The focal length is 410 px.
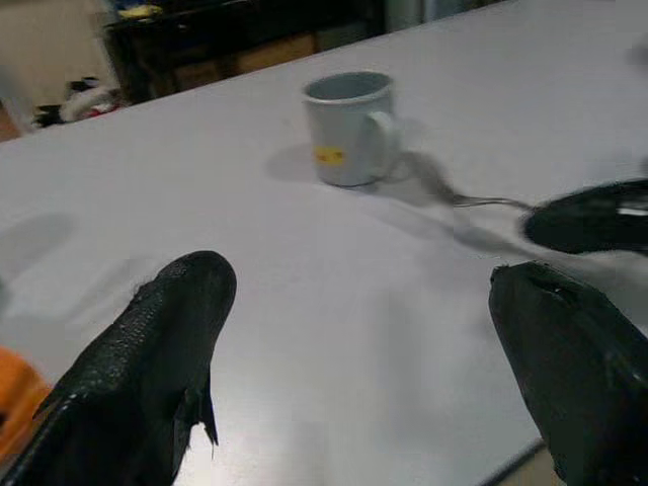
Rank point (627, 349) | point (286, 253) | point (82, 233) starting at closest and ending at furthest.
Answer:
point (627, 349), point (286, 253), point (82, 233)

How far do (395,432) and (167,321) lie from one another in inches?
5.90

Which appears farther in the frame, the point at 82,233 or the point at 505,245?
the point at 82,233

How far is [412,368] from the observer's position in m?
0.210

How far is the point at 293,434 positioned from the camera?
0.625 ft

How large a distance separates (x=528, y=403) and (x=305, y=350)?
0.155 m

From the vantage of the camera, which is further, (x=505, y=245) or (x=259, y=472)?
(x=505, y=245)

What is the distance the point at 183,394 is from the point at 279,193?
0.299 meters

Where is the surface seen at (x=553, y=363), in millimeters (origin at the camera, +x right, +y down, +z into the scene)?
(41, 22, 75)

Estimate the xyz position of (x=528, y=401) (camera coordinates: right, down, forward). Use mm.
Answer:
(41, 32, 84)

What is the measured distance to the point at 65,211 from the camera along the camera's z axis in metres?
0.387

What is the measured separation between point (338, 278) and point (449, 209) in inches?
4.20

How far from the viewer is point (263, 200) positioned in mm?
355

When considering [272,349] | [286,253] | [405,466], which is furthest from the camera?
[286,253]

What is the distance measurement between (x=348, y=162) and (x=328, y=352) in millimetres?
172

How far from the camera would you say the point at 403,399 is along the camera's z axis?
0.198 m

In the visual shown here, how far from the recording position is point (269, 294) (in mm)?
264

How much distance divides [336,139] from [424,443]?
0.754ft

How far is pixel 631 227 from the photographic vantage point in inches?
7.41

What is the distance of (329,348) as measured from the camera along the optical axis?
0.225 m

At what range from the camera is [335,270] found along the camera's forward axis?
274mm

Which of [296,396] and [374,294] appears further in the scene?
[374,294]

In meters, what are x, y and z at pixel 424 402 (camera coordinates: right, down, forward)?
(0.045, 0.075, 0.195)
